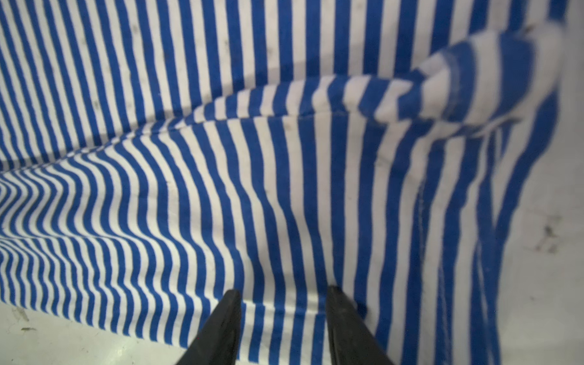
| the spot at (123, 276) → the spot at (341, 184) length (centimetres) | 13.6 |
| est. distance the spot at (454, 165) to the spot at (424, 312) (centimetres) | 5.9 |
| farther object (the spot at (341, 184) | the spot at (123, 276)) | spot at (123, 276) |
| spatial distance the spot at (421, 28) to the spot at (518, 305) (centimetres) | 10.2 |
